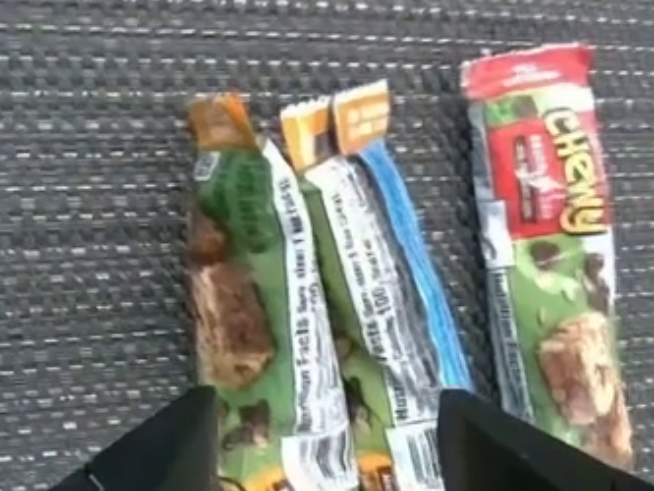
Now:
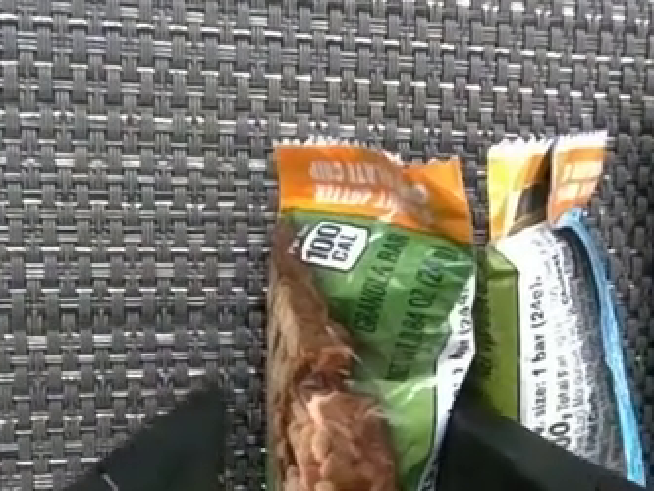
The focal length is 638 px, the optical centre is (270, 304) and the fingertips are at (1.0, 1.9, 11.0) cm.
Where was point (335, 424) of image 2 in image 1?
[221, 286]
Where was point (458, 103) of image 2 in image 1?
[323, 75]
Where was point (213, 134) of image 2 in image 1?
[148, 103]
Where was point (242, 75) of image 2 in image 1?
[167, 61]
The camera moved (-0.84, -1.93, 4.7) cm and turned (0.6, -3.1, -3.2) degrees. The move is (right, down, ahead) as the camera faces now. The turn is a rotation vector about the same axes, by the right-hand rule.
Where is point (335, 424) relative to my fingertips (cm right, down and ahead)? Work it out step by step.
In image 1: (221, 286)
Lens distortion: small
With the camera's turn undone = (221, 286) rotated by (-0.6, 3.1, 3.2) degrees = (256, 291)
Parallax in y = 291 - 424 = -133 px
Pixels from centre = 291 - 304 = -13 px
Depth = (focal length * move down - pixels from centre * move ahead) / parallax = (638 * (-1.93) - (-13) * 4.7) / (-133) = (-1231.34 - (-61.1)) / (-133) = -1170.24 / (-133) = 8.8 cm
Right of the camera = (x - centre x) * depth / focal length = (335 - 270) * 8.8 / 638 = 0.9 cm
Down from the camera = (y - centre y) * depth / focal length = (424 - 304) * 8.8 / 638 = 1.7 cm
From the fingertips = (right, down, depth) - fingertips = (0.9, 1.7, 8.8) - (1.0, 1.9, 11.0) = (-0.1, -0.2, -2.2) cm
If I closed now, would that point be between the fingertips? yes
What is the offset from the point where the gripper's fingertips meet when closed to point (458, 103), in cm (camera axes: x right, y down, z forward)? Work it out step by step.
In image 1: (323, 75)
Lens distortion: small
With the camera's turn undone = (323, 75) rotated by (-0.6, 3.1, 3.2) degrees = (370, 85)
Parallax in x = 370 - 458 = -88 px
Pixels from centre = 370 - 270 = 100 px
Depth = (focal length * move right - pixels from centre * move ahead) / parallax = (638 * (-0.84) - 100 * 4.7) / (-88) = (-535.92 - 470) / (-88) = -1005.92 / (-88) = 11.4 cm
Right of the camera = (x - centre x) * depth / focal length = (458 - 270) * 11.4 / 638 = 3.4 cm
Down from the camera = (y - centre y) * depth / focal length = (103 - 304) * 11.4 / 638 = -3.6 cm
From the fingertips = (right, down, depth) - fingertips = (3.4, -3.6, 11.4) - (1.0, 1.9, 11.0) = (2.4, -5.5, 0.4) cm
If I closed now, would that point be between the fingertips? no
